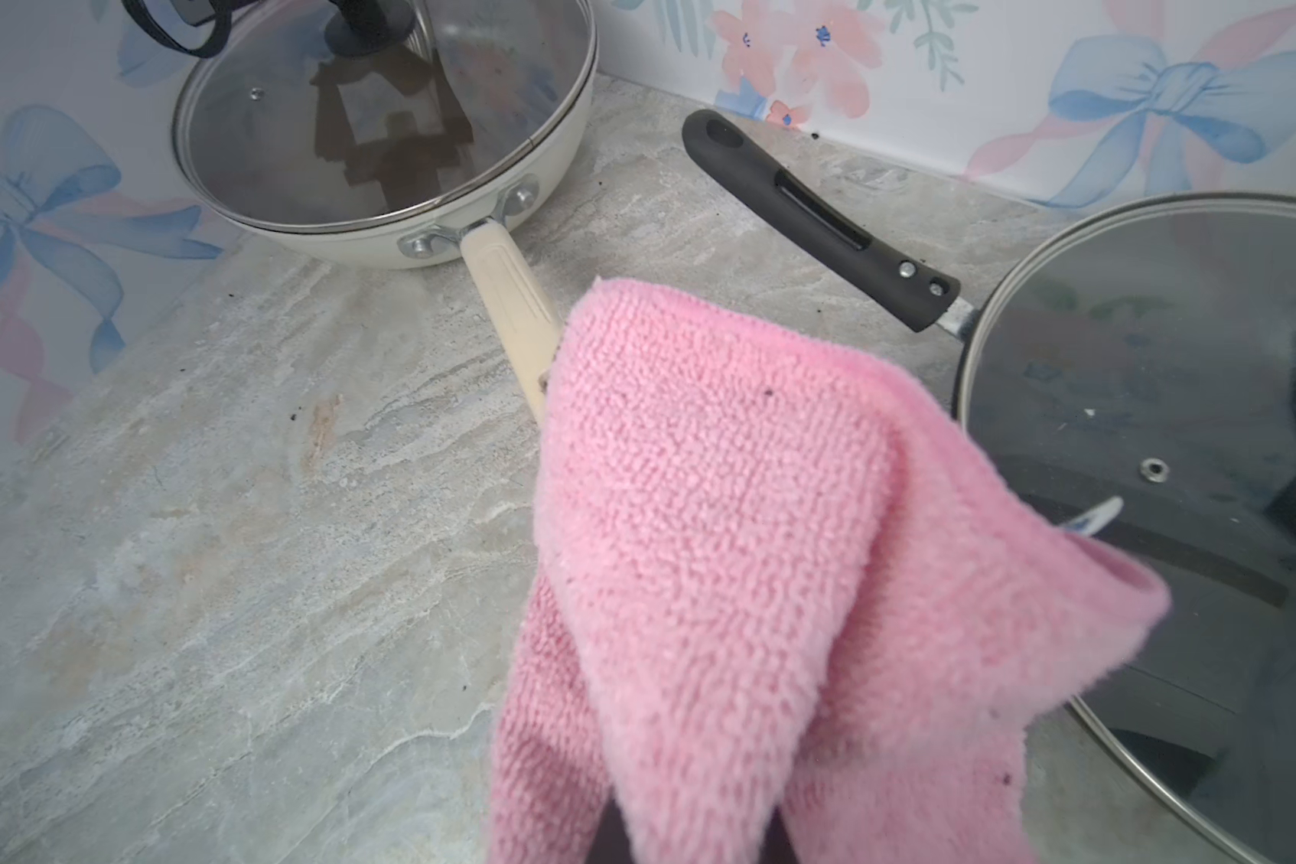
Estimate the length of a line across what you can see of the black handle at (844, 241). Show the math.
Actual span ≈ 17.0 cm
Opposite edges: (682, 128), (944, 311)
Apparent span = √((944 − 682)² + (311 − 128)²) = 320 px
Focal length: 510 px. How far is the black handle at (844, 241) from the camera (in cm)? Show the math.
Distance = focal length × actual span ÷ apparent span = 510 × 17.0 ÷ 320 = 27.1 cm
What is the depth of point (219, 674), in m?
0.307
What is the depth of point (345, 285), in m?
0.418
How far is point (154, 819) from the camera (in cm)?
28.0
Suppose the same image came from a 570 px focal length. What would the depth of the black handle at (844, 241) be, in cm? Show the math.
Distance = focal length × actual span ÷ apparent span = 570 × 17.0 ÷ 320 = 30.3 cm
